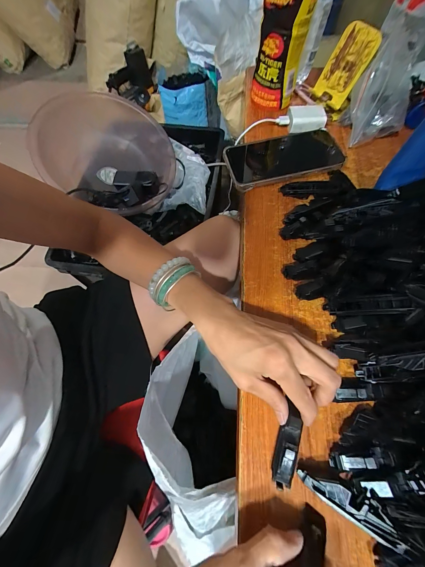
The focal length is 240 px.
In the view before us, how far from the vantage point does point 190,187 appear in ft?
2.387

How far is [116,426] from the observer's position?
39.2cm

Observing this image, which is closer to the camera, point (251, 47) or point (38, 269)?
point (251, 47)

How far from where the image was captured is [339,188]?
0.305 meters

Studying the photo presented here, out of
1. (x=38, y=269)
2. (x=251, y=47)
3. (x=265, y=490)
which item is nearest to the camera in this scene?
(x=265, y=490)

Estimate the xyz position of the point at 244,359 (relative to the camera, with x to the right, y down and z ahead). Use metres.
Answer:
(0.026, 0.063, 0.197)

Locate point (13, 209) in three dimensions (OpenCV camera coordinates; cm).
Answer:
(-17.8, -6.6, 21.2)

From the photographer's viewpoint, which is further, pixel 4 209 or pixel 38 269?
pixel 38 269

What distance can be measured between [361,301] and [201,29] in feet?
3.164

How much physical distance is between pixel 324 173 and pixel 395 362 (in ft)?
0.866

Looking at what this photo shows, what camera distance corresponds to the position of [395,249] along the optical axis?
23.2 cm

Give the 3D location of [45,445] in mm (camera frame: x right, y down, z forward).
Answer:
(-178, 173, 253)

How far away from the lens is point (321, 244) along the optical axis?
282 mm

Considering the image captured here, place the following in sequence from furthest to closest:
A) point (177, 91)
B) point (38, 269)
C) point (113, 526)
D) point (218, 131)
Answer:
1. point (38, 269)
2. point (218, 131)
3. point (177, 91)
4. point (113, 526)

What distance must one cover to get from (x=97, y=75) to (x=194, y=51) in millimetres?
646

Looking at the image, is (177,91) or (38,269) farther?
(38,269)

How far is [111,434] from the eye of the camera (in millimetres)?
386

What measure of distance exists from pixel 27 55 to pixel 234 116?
75.87 inches

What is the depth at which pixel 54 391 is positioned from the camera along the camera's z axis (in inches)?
10.40

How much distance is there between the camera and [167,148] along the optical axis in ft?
2.544

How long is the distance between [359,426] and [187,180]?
0.712m

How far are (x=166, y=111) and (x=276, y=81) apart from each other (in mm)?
616

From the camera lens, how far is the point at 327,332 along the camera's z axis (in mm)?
258
